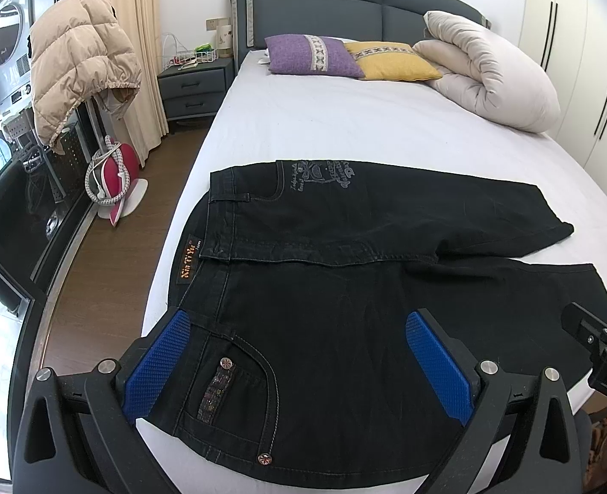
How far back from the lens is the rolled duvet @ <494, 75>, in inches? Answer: 35.5 in
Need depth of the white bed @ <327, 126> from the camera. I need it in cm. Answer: 77.1 cm
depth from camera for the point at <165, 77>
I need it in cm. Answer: 187.7 cm
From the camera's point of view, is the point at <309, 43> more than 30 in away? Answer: Yes
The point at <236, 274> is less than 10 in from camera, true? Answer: No
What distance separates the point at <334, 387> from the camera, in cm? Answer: 26.8 cm
